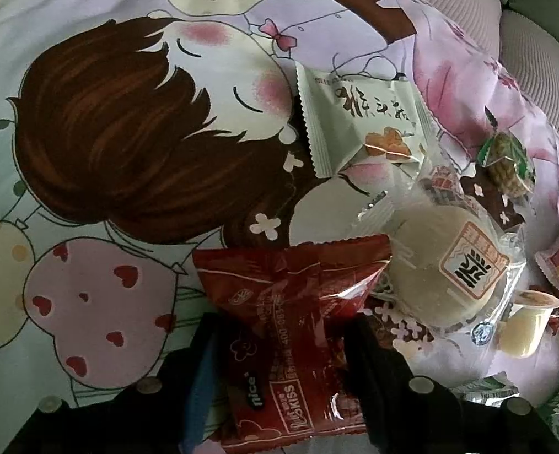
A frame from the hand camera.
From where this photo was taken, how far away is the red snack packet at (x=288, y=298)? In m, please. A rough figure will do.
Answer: Roughly 0.10 m
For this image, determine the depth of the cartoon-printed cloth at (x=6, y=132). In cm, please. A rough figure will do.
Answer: Roughly 12 cm
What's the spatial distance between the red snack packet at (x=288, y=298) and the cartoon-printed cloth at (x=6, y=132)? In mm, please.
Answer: Roughly 150 mm
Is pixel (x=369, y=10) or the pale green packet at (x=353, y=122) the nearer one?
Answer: The pale green packet at (x=353, y=122)
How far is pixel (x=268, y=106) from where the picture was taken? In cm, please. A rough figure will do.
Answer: Roughly 17 cm
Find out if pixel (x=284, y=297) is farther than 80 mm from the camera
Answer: Yes
